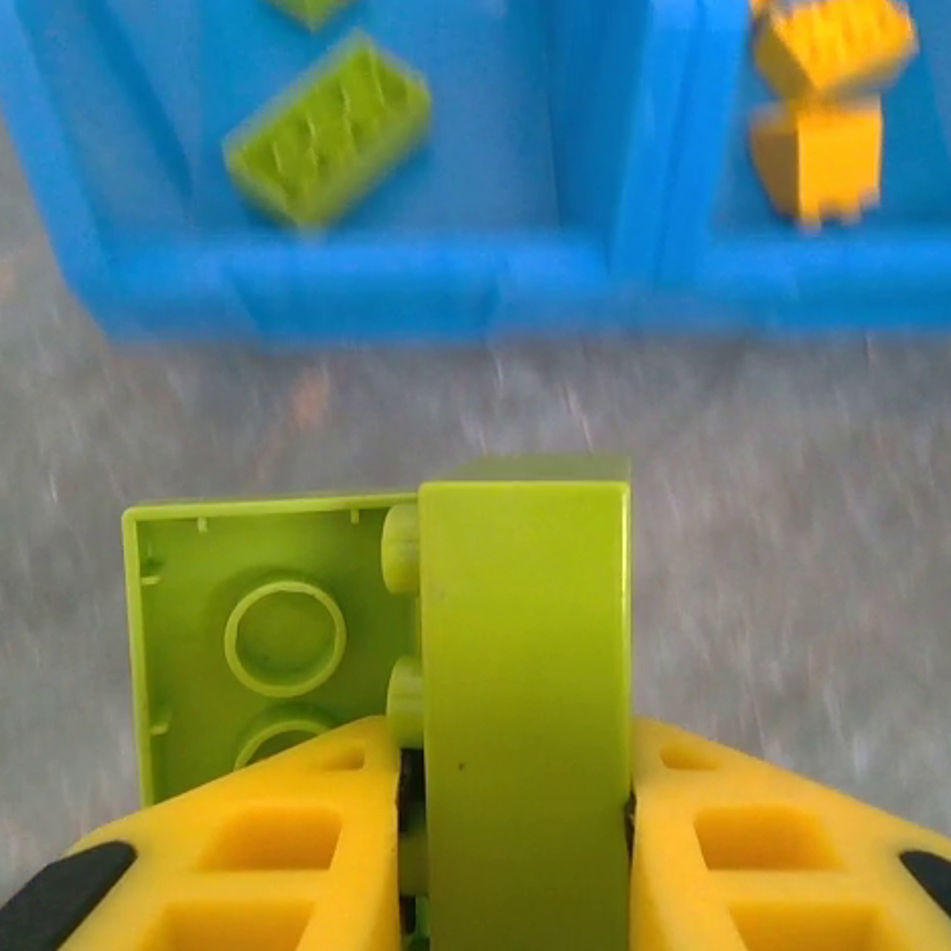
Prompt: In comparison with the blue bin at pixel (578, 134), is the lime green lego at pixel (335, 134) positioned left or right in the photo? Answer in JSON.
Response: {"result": "left"}

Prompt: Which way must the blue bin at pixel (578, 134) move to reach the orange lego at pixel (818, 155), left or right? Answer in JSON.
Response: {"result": "right"}

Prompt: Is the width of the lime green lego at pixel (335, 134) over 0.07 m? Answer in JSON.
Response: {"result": false}

